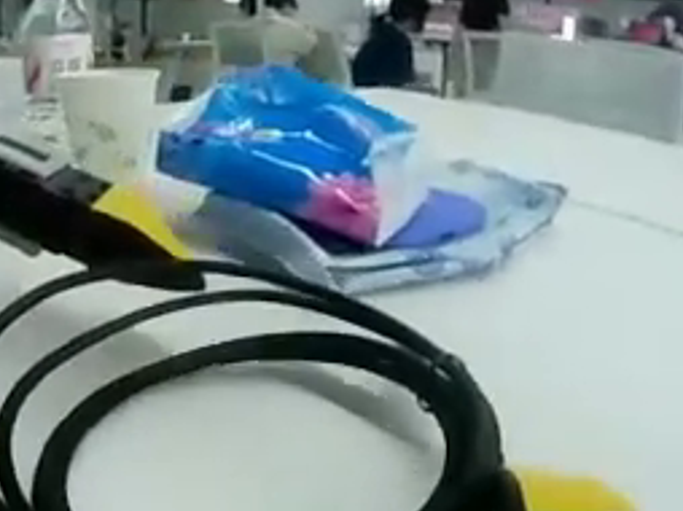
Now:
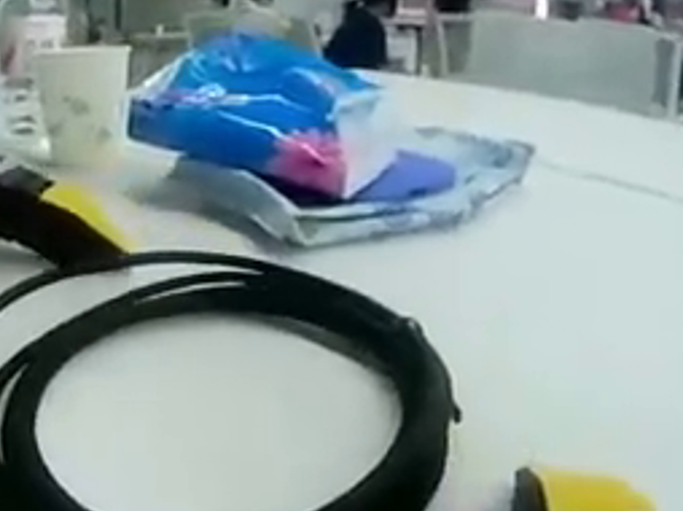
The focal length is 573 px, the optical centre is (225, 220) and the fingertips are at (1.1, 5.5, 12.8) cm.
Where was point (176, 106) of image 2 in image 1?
[206, 141]
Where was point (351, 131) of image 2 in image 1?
[385, 175]
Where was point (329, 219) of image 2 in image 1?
[361, 268]
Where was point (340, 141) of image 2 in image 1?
[374, 186]
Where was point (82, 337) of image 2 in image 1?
[109, 394]
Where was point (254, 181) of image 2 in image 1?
[284, 224]
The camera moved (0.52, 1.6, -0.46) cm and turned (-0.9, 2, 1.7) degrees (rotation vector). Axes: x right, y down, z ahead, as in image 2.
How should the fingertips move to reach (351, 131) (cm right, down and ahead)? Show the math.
In image 1: (385, 175)
Lens distortion: small
Without the rotation = (385, 175) rotated by (0.9, -2, -1.7) degrees = (362, 162)
Parallax in y = 162 - 131 = 31 px
Pixels from centre = 162 - 220 = -58 px
Depth = (focal length · move down - pixels from centre · move ahead) / parallax = (573 · 1.6 - (-58) · (-0.46)) / 31 = (916.8 - 26.68) / 31 = 890.12 / 31 = 28.7 cm
Right of the camera ≈ 6.5 cm
Down from the camera ≈ -4.6 cm
Offset = (right, down, depth) - fingertips = (6.5, -4.6, 28.7) - (1.1, 5.5, 12.8) = (5.4, -10.1, 15.9) cm
Is that point where the fingertips would close? no
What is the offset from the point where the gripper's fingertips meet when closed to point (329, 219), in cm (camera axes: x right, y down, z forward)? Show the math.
In image 1: (361, 268)
Lens distortion: small
Without the rotation = (361, 268) rotated by (0.9, -2, -1.7) degrees = (341, 255)
Parallax in y = 255 - 219 = 36 px
Pixels from centre = 255 - 220 = 35 px
Depth = (focal length · move down - pixels from centre · move ahead) / parallax = (573 · 1.6 - 35 · (-0.46)) / 36 = (916.8 - (-16.1)) / 36 = 932.9 / 36 = 25.9 cm
Right of the camera = (x - centre x) · depth / focal length = (329 - 225) · 25.9 / 573 = 4.7 cm
Down from the camera = (y - centre y) · depth / focal length = (219 - 220) · 25.9 / 573 = 0.0 cm
Offset = (right, down, depth) - fingertips = (4.7, 0.0, 25.9) - (1.1, 5.5, 12.8) = (3.6, -5.5, 13.1) cm
Is that point where the fingertips would close? no
